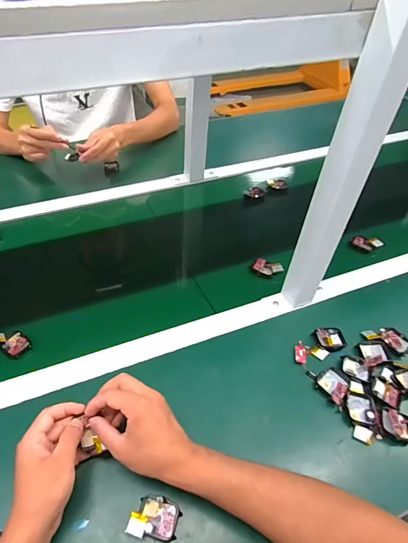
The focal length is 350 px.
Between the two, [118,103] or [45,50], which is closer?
[45,50]

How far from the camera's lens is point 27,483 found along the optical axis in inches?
12.91

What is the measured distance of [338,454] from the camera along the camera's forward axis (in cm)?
44.2

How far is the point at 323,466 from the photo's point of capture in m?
0.431

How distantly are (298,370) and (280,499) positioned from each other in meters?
0.205

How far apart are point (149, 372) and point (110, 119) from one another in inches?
31.57

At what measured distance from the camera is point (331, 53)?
375mm

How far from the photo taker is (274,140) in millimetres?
1200

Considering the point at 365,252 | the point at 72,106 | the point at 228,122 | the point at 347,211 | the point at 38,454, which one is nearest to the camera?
the point at 38,454

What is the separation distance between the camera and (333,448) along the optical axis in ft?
1.466

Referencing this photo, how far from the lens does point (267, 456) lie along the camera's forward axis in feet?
1.420

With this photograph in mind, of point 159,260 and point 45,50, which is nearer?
point 45,50

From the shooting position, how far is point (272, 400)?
19.00 inches

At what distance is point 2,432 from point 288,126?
43.56 inches

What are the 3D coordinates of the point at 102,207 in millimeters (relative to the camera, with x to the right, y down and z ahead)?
(-261, -162, 896)

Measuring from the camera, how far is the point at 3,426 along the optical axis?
0.428 m

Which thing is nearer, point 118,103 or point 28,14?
point 28,14

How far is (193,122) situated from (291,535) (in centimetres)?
73.3

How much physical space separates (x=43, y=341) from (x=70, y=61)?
41.1 centimetres

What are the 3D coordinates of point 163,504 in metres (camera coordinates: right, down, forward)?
(-0.045, 0.262, 0.380)

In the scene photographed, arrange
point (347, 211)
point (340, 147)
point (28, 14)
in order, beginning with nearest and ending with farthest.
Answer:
point (28, 14)
point (340, 147)
point (347, 211)

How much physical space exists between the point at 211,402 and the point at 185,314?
0.182 m

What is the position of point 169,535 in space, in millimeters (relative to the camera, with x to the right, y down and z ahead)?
(-37, 282, 359)
